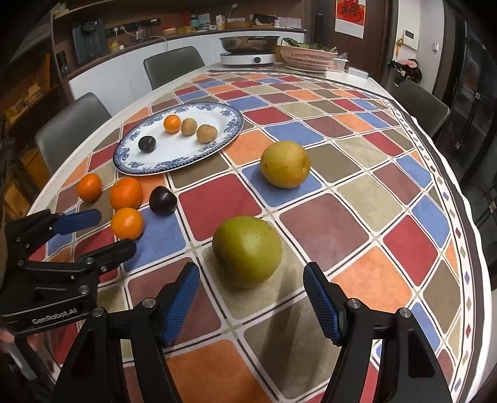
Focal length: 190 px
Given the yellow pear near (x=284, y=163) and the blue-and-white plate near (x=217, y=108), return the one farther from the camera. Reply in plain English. Of the yellow pear near (x=284, y=163) and the blue-and-white plate near (x=217, y=108), the one farther from the camera is the blue-and-white plate.
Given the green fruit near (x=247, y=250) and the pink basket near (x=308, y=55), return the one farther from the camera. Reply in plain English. Of the green fruit near (x=247, y=250) and the pink basket near (x=308, y=55), the one farther from the camera is the pink basket.
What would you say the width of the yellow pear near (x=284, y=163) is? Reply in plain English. The breadth of the yellow pear near (x=284, y=163) is about 1.9 inches.
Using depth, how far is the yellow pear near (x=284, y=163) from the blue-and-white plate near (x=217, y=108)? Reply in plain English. The estimated distance from the blue-and-white plate near (x=217, y=108) to the yellow pear near (x=284, y=163) is 8.9 inches.
